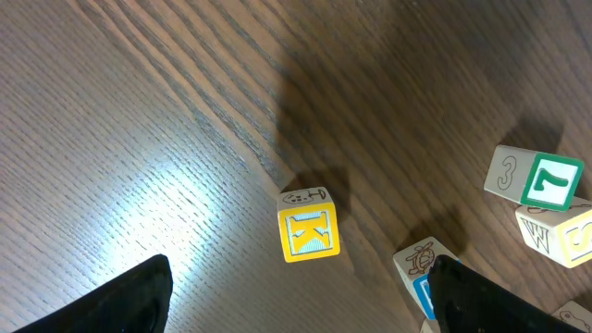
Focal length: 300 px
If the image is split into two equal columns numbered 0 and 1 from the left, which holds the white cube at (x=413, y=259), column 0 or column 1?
Column 1.
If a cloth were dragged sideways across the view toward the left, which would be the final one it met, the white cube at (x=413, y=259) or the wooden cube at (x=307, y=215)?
The wooden cube.
